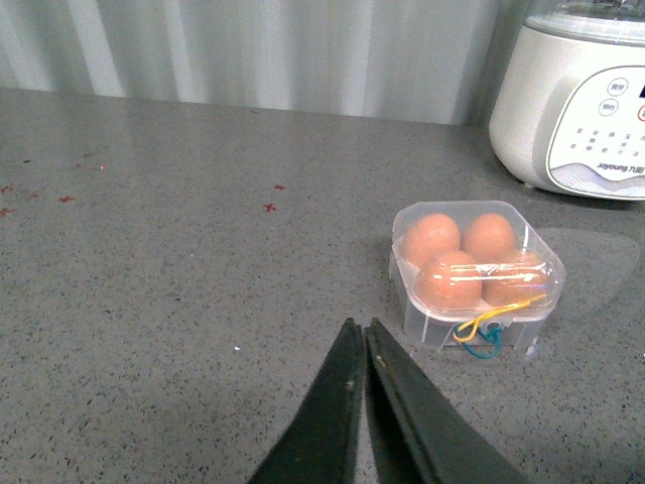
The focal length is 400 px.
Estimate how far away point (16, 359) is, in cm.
24.7
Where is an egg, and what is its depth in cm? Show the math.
Location: (435, 234)
Edges: (401, 252), (456, 225)
Size in the image = sqrt((456 - 401)^2 + (252 - 225)^2) = 61 px
True size: about 4.6 cm
Distance from the camera = focal length * true size / size in the image = 400 * 4.6 / 61 = 30.2 cm
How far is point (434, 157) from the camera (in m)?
0.561
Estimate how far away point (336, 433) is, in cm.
6.3
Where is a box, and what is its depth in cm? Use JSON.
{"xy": [469, 261], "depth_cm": 25.3}
